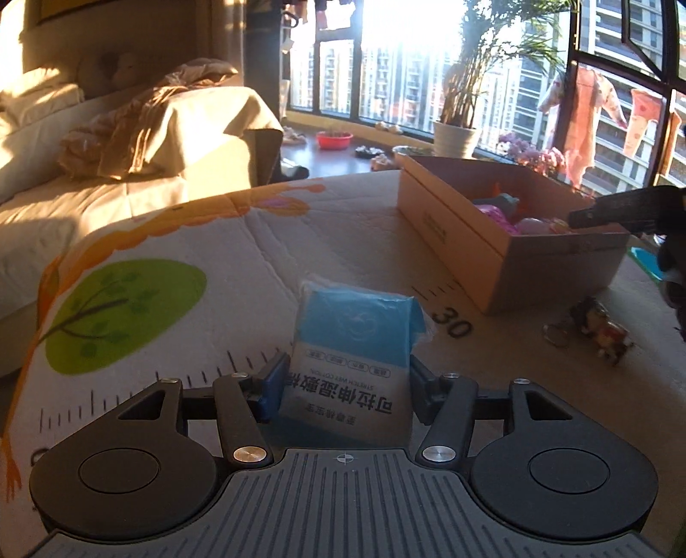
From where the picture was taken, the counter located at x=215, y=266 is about 0.27 metres away.
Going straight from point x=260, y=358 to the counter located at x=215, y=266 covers 0.12 metres.
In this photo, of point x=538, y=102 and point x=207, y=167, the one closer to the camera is point x=207, y=167.
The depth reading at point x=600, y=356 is 0.19 metres.
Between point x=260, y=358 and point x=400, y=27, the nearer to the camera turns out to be point x=260, y=358.
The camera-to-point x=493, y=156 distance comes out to 1.93 metres.
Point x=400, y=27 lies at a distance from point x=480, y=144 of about 1.37 metres.
